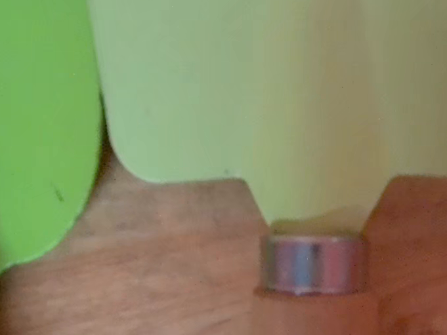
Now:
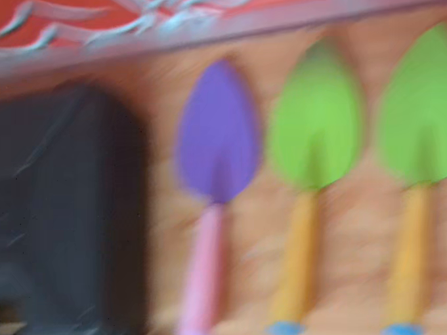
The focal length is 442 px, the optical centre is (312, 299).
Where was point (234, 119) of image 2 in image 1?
out of view
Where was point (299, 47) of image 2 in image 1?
out of view
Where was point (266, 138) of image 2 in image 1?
out of view
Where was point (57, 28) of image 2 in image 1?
out of view
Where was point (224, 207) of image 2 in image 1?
out of view
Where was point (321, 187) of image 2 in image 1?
out of view
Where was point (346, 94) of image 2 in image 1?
out of view
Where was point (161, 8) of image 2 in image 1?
out of view
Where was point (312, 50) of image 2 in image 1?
out of view
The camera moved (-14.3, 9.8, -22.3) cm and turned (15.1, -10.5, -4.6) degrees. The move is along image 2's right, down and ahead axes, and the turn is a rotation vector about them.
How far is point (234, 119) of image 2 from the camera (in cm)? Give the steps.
Match in image 1: out of view, so can't triangulate
Estimated depth ≈ 36.5 cm
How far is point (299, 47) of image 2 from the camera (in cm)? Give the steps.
Match in image 1: out of view, so can't triangulate
Estimated depth ≈ 36.8 cm
